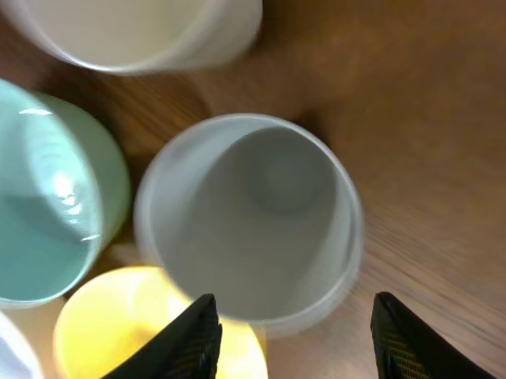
Please find the distance between the yellow bowl near (x=125, y=304) and the gripper's fingertips. Report lengths in metres. Tell me briefly.
Something like 0.177 m.
Please find the distance between the green cup near (x=46, y=179) and the gripper's fingertips. Report lengths in metres. Tell me briefly.
Something like 0.203 m.
